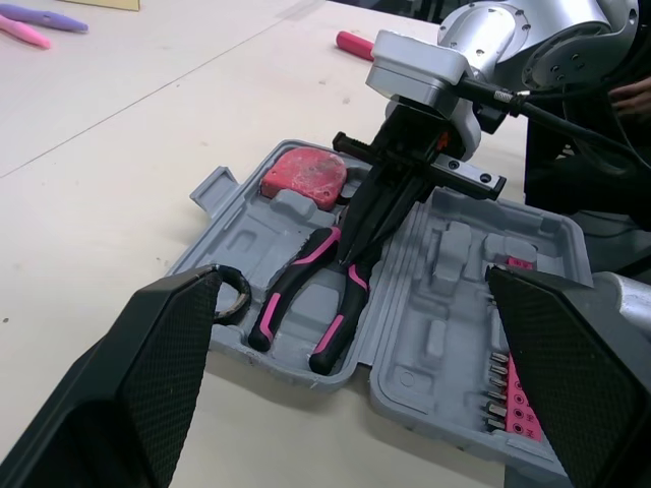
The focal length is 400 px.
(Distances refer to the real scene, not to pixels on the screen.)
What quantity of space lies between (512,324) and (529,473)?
135 mm

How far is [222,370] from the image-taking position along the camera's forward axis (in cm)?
21.6

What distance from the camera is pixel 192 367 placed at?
0.083 meters

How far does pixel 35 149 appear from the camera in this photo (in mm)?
345

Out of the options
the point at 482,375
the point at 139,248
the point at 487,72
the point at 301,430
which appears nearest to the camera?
the point at 301,430

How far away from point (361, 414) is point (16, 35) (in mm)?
598

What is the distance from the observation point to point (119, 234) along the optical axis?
0.281 metres

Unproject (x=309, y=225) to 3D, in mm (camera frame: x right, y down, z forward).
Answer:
(-10, -16, 289)

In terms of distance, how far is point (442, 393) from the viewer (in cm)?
20.9

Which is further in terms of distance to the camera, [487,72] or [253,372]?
[487,72]

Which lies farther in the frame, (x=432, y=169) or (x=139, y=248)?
(x=139, y=248)

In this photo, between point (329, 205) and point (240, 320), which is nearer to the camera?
point (240, 320)

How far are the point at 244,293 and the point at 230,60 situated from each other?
39.7 cm

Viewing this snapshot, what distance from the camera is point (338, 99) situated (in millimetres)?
462

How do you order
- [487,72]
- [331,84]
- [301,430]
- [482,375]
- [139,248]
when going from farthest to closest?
1. [331,84]
2. [139,248]
3. [487,72]
4. [482,375]
5. [301,430]

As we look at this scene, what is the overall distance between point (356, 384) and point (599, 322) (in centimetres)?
16.5

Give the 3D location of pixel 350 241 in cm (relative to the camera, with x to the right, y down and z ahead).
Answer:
(1.7, -0.4, 24.6)

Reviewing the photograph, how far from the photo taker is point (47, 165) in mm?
332

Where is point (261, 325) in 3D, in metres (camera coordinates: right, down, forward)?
(-0.033, 0.042, 0.217)

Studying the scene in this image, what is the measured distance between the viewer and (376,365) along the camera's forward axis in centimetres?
20.9

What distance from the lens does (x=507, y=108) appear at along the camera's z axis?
0.599 ft

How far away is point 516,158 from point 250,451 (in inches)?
14.67

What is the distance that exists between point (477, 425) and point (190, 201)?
0.248 metres
